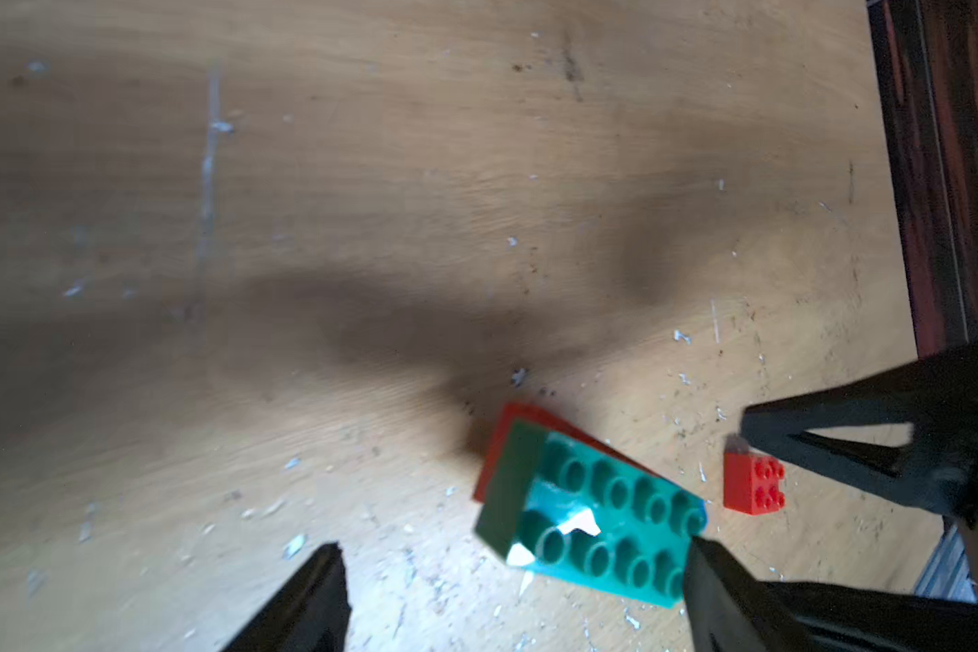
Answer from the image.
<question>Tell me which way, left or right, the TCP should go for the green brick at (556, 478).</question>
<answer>right</answer>
